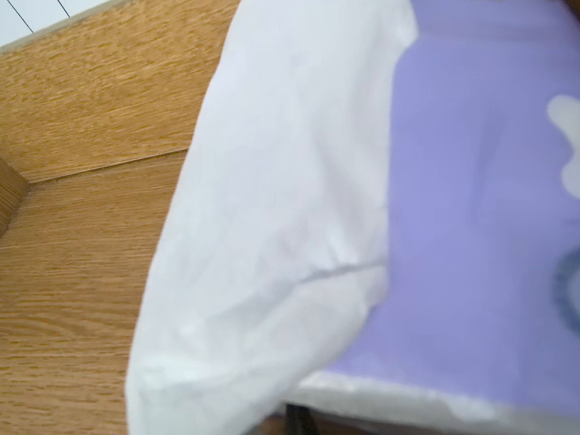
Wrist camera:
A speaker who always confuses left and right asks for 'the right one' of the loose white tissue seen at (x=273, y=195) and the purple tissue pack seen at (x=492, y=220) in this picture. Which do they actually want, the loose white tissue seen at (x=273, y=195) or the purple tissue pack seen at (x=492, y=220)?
the loose white tissue

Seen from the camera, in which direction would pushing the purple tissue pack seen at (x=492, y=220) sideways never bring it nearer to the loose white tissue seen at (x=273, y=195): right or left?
right

